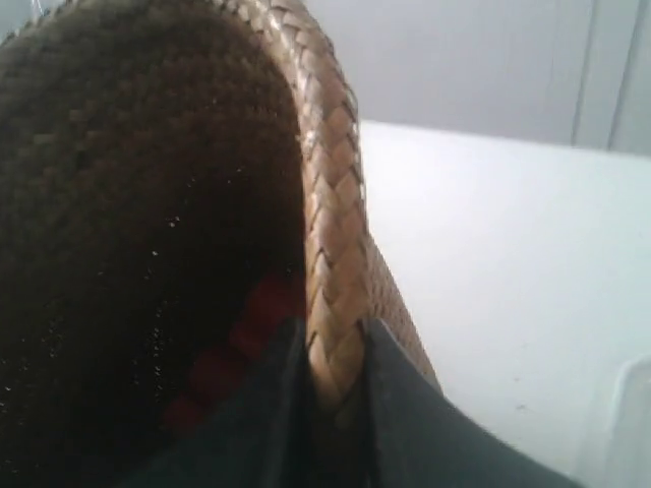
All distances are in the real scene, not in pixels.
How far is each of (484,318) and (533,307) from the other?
0.044 meters

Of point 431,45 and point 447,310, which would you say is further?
point 431,45

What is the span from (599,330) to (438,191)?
236 millimetres

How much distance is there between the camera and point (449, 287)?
1.612 ft

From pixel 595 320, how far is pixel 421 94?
1.744 feet

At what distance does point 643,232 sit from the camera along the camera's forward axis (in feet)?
1.617

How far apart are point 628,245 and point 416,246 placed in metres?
0.199

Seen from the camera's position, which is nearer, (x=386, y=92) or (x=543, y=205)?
(x=543, y=205)

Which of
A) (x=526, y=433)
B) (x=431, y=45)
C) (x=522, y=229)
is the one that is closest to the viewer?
(x=526, y=433)

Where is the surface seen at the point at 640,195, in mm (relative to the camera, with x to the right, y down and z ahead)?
(331, -28, 530)

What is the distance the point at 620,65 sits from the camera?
0.739m

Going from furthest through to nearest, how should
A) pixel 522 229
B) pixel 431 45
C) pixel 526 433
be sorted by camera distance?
1. pixel 431 45
2. pixel 522 229
3. pixel 526 433

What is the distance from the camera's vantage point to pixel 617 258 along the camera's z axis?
477mm

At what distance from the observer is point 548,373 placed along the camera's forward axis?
40.8cm

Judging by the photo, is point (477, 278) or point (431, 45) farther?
point (431, 45)

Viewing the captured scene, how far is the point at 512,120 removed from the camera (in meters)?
0.826

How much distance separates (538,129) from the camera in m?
0.819

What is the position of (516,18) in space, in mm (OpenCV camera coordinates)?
(294, -312, 773)

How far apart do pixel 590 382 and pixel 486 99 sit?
21.45 inches

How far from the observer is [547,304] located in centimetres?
45.5

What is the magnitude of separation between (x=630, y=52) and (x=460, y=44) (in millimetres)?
240

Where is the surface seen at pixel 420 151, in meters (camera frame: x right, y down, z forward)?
(0.129, -0.094, 0.669)

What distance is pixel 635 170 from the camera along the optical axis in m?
0.563
